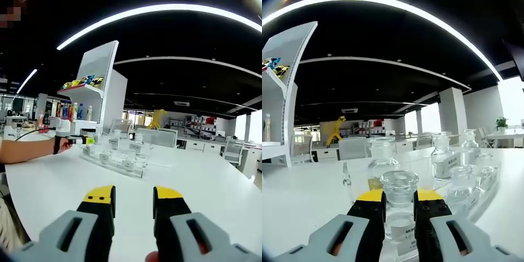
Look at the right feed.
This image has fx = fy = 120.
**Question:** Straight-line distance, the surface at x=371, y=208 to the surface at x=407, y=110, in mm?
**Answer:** 5427 mm

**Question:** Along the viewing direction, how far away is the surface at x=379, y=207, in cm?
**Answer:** 7.3 cm

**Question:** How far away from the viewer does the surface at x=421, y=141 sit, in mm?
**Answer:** 2593 mm

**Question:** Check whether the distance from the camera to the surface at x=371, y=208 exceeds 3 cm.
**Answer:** yes

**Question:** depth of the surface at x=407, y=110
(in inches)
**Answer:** 210.8 in

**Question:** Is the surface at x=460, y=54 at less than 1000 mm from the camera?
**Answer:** no

